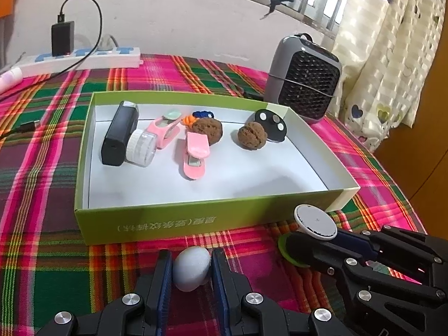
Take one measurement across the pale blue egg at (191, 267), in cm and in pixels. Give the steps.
Actual size ≈ 2.3 cm
Opposite edges: (191, 246), (191, 291)
Size in the image = 291 - 246 = 45 px
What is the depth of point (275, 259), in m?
0.149
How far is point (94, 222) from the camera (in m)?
0.111
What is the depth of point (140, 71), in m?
0.337
